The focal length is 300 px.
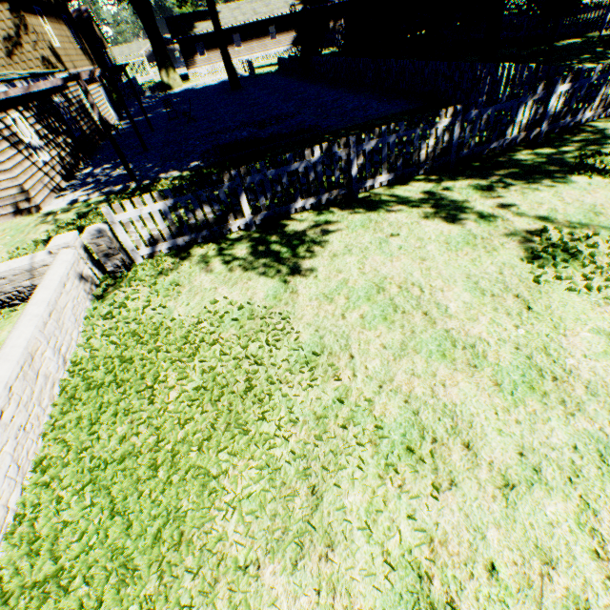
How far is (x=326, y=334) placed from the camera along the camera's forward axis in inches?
166

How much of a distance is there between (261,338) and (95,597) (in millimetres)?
2899

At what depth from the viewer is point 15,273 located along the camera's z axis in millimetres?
5801

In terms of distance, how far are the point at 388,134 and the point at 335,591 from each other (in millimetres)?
11306

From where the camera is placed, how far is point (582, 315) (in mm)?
3727

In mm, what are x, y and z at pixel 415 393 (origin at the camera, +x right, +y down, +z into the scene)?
(1217, 975, 3373)

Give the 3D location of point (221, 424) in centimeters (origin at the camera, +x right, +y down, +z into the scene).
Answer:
(-96, 137, 350)

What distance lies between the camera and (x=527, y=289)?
4.19 metres

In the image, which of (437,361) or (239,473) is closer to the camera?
(239,473)

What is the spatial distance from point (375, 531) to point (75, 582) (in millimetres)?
2564

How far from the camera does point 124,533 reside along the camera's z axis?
2826mm

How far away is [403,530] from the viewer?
2520mm

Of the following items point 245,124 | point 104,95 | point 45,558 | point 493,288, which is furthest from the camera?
point 104,95

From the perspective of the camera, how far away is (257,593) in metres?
2.39

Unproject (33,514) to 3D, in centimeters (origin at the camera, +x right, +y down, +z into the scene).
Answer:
(-278, 214, 313)

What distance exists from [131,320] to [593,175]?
29.9 ft

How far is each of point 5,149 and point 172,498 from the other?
12570 millimetres

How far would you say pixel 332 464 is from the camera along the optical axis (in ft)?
9.74

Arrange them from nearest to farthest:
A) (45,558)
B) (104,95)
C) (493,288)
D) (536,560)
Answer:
(536,560) → (45,558) → (493,288) → (104,95)

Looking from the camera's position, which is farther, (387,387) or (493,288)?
(493,288)

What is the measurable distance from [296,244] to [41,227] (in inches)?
340

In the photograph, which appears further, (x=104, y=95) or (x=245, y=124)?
(x=104, y=95)

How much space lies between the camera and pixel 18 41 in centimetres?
1448
